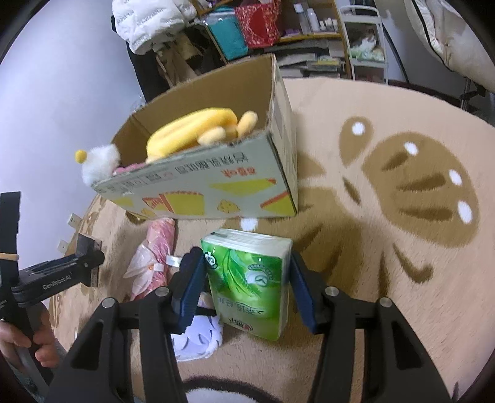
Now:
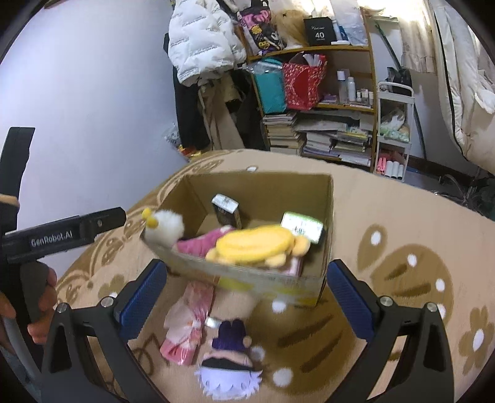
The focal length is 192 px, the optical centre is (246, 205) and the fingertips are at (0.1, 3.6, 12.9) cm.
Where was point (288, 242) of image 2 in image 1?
[225, 114]
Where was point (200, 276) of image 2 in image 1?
[157, 210]
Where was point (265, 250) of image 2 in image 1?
[194, 124]
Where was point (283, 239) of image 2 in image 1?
[217, 111]
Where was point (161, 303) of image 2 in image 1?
[130, 256]
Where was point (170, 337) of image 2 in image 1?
[134, 288]
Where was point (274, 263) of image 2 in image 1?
[209, 139]
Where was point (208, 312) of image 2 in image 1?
[171, 250]
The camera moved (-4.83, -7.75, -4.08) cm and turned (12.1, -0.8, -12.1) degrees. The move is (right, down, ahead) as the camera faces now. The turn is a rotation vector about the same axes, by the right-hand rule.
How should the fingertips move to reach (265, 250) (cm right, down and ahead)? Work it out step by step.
Same point in image 1: (194, 124)
Lens distortion: small
Corrected for the turn = (194, 124) rotated by (-12.1, 0.8, 12.1) degrees = (213, 160)
Shift in y = 160 − 250 = -90 px
Pixels from centre = 160 − 205 = -45 px
Depth = (focal length × move down − pixels from centre × move ahead) ÷ shift = (192 × (-7.75) − (-45) × (-4.08)) ÷ (-90) = (-1488 − 183.6) ÷ (-90) = -1671.6 ÷ (-90) = 18.6 cm
Right of the camera = (x − centre x) × depth ÷ focal length = (265 − 246) × 18.6 ÷ 192 = 1.8 cm
Down from the camera = (y − centre y) × depth ÷ focal length = (250 − 205) × 18.6 ÷ 192 = 4.4 cm
Offset = (right, down, depth) − fingertips = (1.8, 4.4, 18.6) − (0.1, 3.6, 12.9) = (1.7, 0.8, 5.7) cm
Between the fingers? no
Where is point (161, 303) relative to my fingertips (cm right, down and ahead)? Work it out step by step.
Same point in image 1: (130, 256)
Lens distortion: too large to triangulate
Estimated depth ≈ 27.6 cm
Right of the camera ≈ -14.8 cm
Down from the camera ≈ 16.8 cm
Offset = (right, down, depth) − fingertips = (-14.8, 16.8, 27.6) − (0.1, 3.6, 12.9) = (-14.9, 13.2, 14.7) cm
Between the fingers? no
